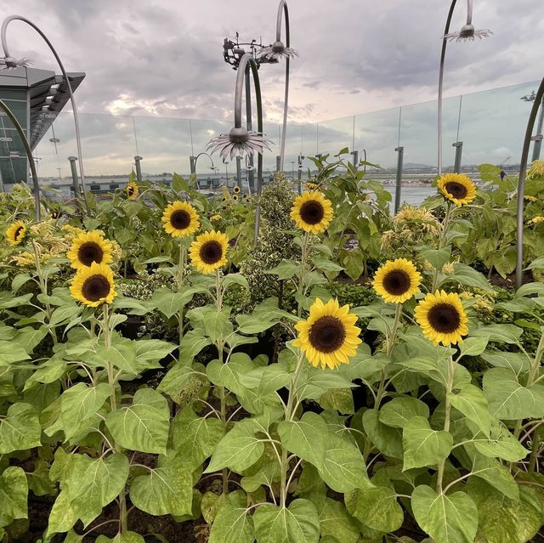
<question>How far is the flower-shaped metal sculpture at [238, 144] from where the picture was taken (meters)? Return JSON.</question>
<answer>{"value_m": 2.62}</answer>
<question>How wide is the tall metal pole at [523, 186] from the gripper's point of view (meters)? Return JSON.</question>
<answer>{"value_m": 0.05}</answer>
<question>What depth does the camera see the tall metal pole at [523, 186] at (meters)? Return JSON.</question>
<answer>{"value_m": 3.17}</answer>
<question>Measure longest side of the flower-shaped metal sculpture at [238, 144]. (Unit: meters) Return JSON.</question>
<answer>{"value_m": 0.36}</answer>
<question>Find the distance between the tall metal pole at [523, 186] and the flower-shaped metal sculpture at [238, 144]. (Unit: meters) Return JSON.</question>
<answer>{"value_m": 2.01}</answer>
